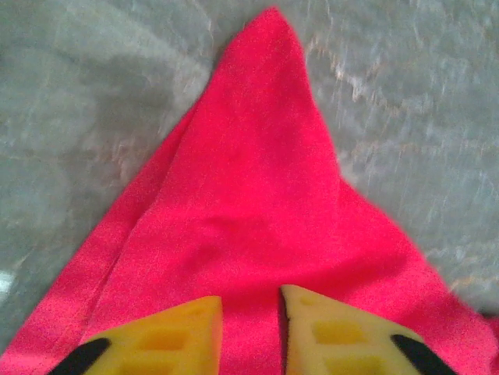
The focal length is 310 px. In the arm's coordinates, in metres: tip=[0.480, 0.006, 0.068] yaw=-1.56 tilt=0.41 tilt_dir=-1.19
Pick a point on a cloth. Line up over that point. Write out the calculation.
Cloth: pixel (249, 195)
Where the gripper would land: (209, 236)
Gap right in the image ≈ 0.019 m
Gap up in the image ≈ 0.016 m
Image right, in the arm's axes = (cos(yaw), sin(yaw)) = (cos(-1.56), sin(-1.56)) = (0.011, -1.000)
Image up, in the arm's axes = (-sin(yaw), cos(yaw)) = (1.000, 0.011)
Move = gap right × image right + gap up × image up = 0.019 × (0.011, -1.000) + 0.016 × (1.000, 0.011) = (0.016, -0.019) m
New position = tip + move = (0.480, 0.006) + (0.016, -0.019) = (0.496, -0.013) m
Distance to move = √(0.016² + (-0.019)²) = 0.025 m
Lined up before the move (within 0.02 m)? 0.025 ≥ 0.02, so no
